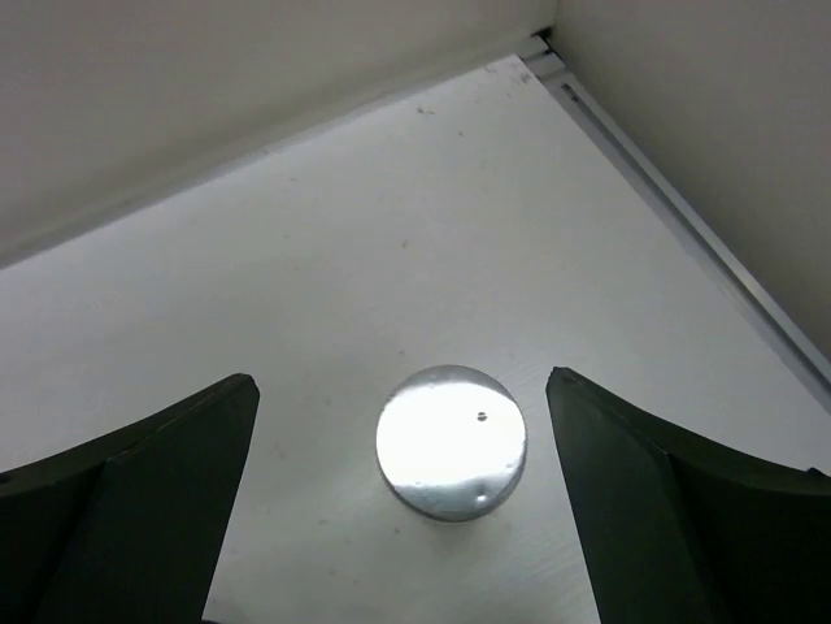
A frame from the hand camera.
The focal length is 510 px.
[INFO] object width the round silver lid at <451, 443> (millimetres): 56
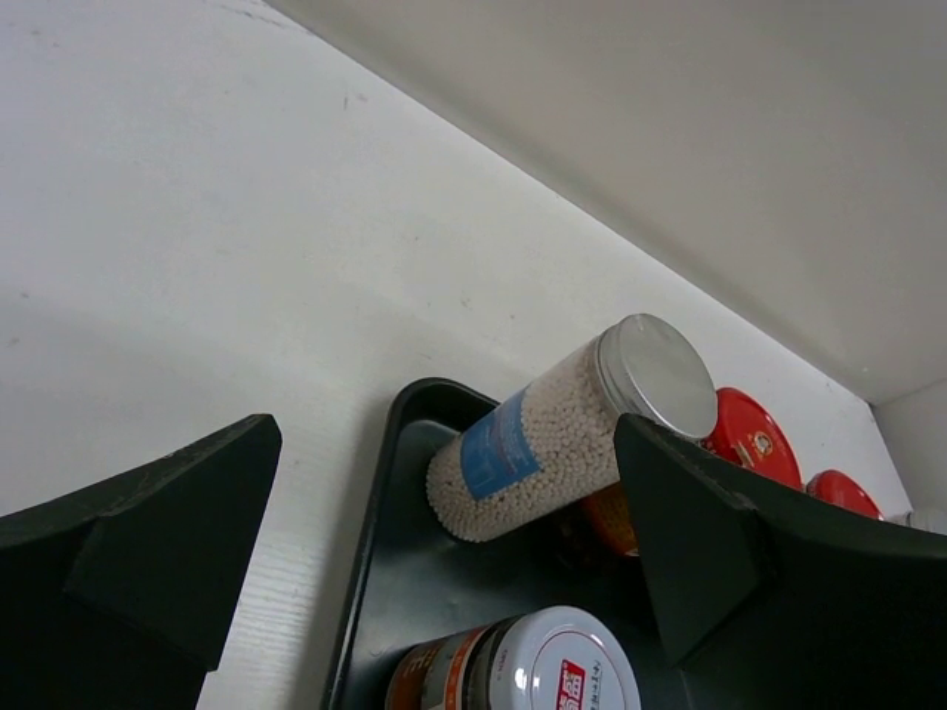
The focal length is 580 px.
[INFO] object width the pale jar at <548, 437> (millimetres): 56
